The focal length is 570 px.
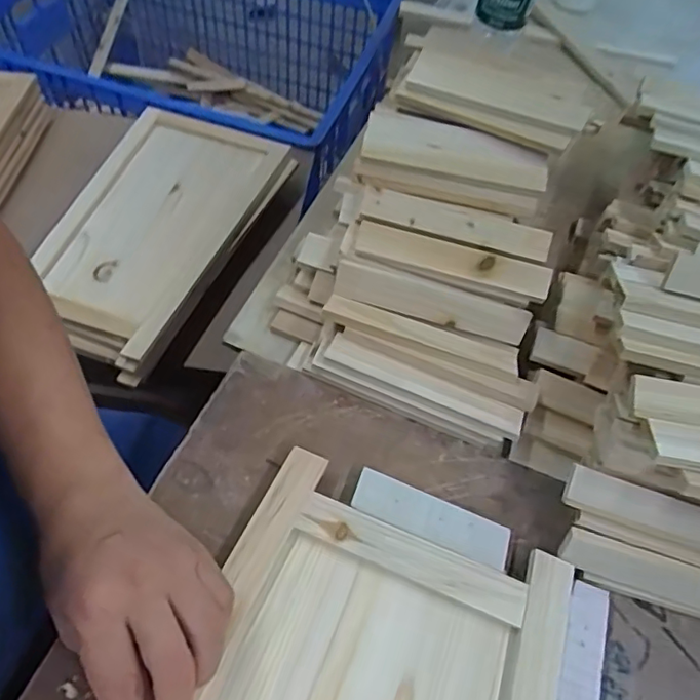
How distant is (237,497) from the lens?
40.6cm

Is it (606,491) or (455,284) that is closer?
(606,491)

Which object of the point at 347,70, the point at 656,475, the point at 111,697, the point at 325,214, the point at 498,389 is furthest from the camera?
the point at 347,70

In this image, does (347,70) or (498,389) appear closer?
(498,389)

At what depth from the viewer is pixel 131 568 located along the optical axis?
307 mm

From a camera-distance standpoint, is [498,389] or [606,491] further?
[498,389]

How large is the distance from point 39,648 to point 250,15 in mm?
1590

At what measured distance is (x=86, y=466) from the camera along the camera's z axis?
356mm

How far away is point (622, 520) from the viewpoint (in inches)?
14.69

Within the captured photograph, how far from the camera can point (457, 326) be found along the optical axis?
46.2cm

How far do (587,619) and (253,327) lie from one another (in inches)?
12.90

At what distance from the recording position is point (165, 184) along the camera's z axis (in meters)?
0.979

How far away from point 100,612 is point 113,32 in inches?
68.28

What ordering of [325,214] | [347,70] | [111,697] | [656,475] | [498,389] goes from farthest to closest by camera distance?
[347,70]
[325,214]
[498,389]
[656,475]
[111,697]

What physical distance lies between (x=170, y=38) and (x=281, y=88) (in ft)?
1.101

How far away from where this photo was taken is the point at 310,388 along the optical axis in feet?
1.503

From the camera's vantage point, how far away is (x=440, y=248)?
0.467m

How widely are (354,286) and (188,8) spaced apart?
1.491 m

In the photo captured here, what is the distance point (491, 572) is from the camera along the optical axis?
14.90 inches

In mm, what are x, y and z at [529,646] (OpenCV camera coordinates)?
(112, 186, 360)

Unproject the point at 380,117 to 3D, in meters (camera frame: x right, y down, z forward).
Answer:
(0.027, -0.208, 0.515)

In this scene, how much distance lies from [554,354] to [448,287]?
10.3cm

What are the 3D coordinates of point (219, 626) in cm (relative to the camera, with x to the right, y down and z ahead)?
(-7.0, 14.8, 30.8)
